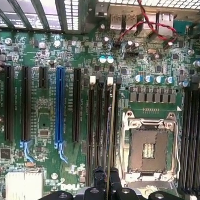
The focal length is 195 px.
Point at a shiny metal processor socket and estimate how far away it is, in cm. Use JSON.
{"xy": [149, 143], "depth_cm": 25.3}
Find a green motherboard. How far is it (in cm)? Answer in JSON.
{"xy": [46, 124], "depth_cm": 24.3}
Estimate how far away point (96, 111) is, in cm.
24.3
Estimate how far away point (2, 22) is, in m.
0.21
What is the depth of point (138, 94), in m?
0.24
